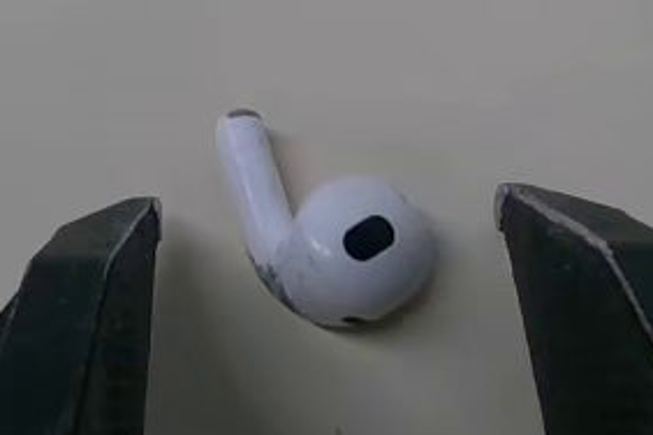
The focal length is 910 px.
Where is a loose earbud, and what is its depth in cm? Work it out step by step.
Location: (325, 237)
Edges: (232, 190), (422, 290)
Size in pixels = sqrt((422 - 232)**2 + (290 - 190)**2) = 215 px
Physical size ~ 2.5 cm
Depth = focal length * physical size / size in pixels = 910 * 2.5 / 215 = 10.6 cm
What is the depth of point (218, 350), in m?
0.101
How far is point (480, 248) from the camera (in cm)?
10.3
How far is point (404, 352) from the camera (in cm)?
9.8
